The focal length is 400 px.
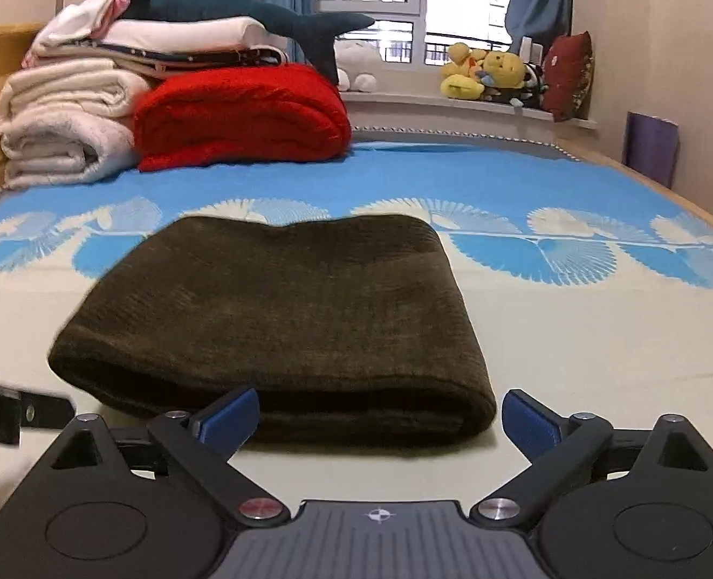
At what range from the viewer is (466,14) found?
76.05 inches

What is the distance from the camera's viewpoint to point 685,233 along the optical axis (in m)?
0.64

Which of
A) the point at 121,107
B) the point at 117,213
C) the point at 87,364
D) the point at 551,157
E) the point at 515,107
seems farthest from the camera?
the point at 515,107

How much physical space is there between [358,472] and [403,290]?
0.17m

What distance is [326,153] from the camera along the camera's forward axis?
38.88 inches

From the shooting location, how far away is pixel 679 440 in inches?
2.67

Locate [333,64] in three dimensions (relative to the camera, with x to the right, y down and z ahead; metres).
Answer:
(-0.078, -0.664, 1.061)

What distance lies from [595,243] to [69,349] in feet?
2.33

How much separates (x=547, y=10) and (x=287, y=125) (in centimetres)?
166.8

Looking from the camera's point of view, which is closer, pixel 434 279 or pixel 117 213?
pixel 434 279

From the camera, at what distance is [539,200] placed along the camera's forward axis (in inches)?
30.26

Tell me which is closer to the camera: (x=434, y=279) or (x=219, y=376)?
(x=219, y=376)

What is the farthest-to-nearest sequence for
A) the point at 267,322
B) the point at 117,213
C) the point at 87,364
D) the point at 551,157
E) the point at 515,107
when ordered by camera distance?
the point at 515,107, the point at 551,157, the point at 117,213, the point at 267,322, the point at 87,364

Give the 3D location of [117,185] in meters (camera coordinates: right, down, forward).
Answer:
(-0.613, -0.267, 0.880)

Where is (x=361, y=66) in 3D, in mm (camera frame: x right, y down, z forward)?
(6, -853, 1380)

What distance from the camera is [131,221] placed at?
653mm

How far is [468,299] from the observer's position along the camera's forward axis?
43.4 cm

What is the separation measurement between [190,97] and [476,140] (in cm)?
96.0

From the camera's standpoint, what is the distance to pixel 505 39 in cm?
181.2

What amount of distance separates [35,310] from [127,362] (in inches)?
12.50

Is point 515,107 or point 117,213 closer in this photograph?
point 117,213

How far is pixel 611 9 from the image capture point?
1.09 m

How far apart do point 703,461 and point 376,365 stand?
20.5 centimetres
